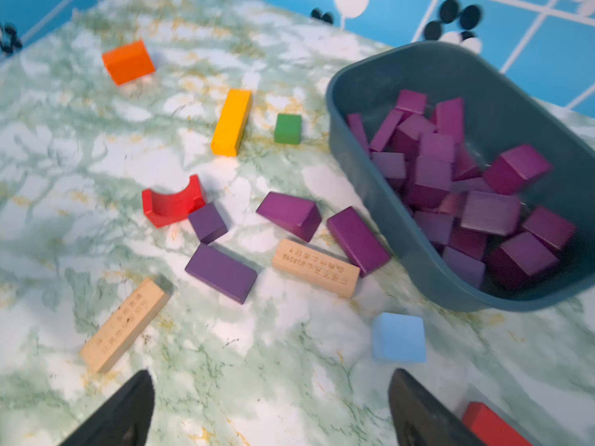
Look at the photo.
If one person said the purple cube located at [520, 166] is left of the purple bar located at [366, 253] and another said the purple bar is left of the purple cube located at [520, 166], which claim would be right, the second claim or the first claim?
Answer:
the second claim
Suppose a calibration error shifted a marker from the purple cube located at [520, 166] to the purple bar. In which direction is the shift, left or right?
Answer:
left
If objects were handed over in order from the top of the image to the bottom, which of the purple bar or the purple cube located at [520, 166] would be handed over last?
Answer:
the purple bar
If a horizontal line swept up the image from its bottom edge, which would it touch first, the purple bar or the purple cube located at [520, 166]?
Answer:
the purple bar
